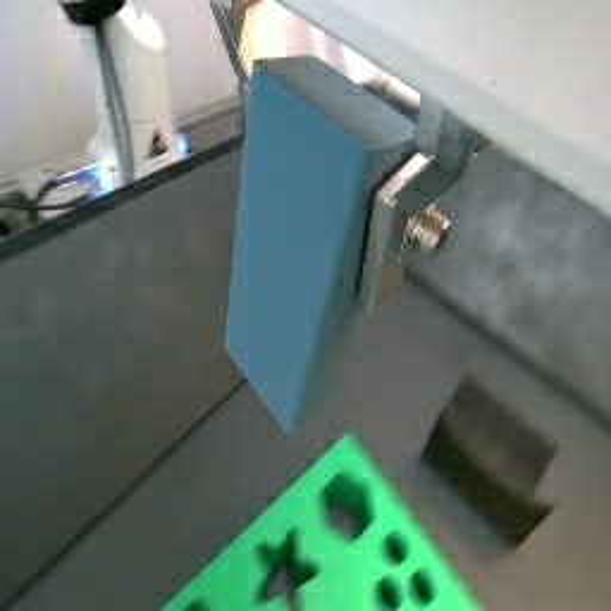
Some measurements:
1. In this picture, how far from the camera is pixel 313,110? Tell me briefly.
About 11.0 centimeters from the camera.
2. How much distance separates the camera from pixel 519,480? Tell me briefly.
The depth is 44.2 centimeters.
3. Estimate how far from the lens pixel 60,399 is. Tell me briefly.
Its depth is about 36.3 centimeters.
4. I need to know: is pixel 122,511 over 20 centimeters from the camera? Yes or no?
Yes
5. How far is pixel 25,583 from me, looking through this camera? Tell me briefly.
Approximately 34.0 centimeters.
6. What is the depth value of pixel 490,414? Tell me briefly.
About 47.1 centimeters from the camera.
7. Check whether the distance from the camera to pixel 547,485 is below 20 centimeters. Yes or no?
No
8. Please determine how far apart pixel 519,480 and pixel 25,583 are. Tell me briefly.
Straight line: 52.5 centimeters.
